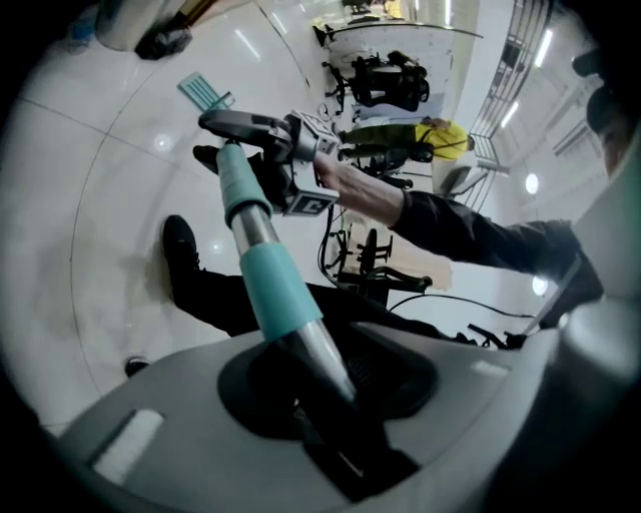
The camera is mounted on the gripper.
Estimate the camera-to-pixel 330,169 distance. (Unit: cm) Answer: 20
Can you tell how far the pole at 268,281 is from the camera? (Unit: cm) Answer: 9
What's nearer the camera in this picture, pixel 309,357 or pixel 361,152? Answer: pixel 309,357
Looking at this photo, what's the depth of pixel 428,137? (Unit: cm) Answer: 108
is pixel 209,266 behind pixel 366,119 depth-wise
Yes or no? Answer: no
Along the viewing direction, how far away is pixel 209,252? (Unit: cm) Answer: 47
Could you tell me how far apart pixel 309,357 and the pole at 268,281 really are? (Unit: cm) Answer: 5
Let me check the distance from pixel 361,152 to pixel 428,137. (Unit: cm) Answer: 76
